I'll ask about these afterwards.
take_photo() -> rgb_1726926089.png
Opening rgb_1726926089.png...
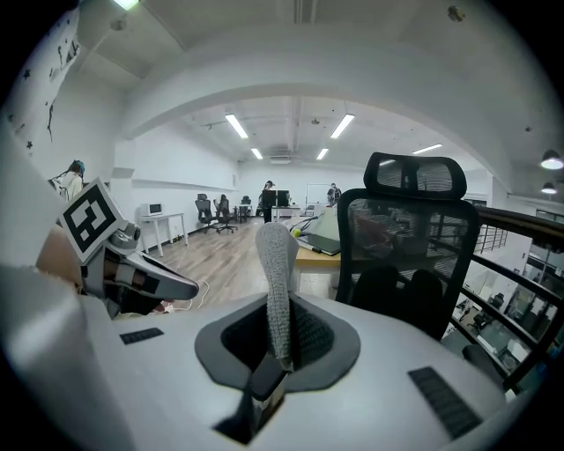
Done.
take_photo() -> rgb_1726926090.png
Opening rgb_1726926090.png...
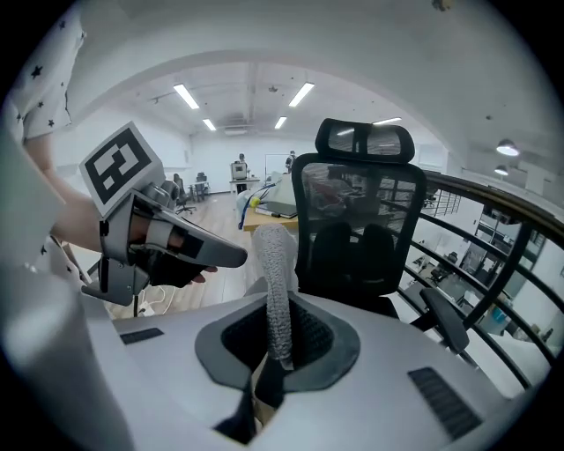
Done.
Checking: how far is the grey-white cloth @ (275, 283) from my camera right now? The grey-white cloth @ (275, 283) appears at a camera distance of 0.3 ft.
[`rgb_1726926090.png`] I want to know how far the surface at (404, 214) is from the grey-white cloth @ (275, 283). Measured in 3D, the distance from the surface at (404, 214) to the grey-white cloth @ (275, 283) is 1.8 ft.
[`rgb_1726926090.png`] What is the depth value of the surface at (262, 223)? The surface at (262, 223) appears at a camera distance of 1.6 ft.
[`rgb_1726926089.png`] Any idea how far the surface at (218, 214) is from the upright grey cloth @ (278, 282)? The distance of the surface at (218, 214) from the upright grey cloth @ (278, 282) is about 13.2 ft.
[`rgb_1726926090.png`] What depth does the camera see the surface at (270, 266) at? The camera is separated from the surface at (270, 266) by 0.3 ft.
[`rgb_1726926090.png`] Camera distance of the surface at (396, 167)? The image puts the surface at (396, 167) at a depth of 1.2 ft.
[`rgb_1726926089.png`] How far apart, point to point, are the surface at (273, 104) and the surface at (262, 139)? Measured point to point, the surface at (273, 104) and the surface at (262, 139) are 5.8 ft apart.
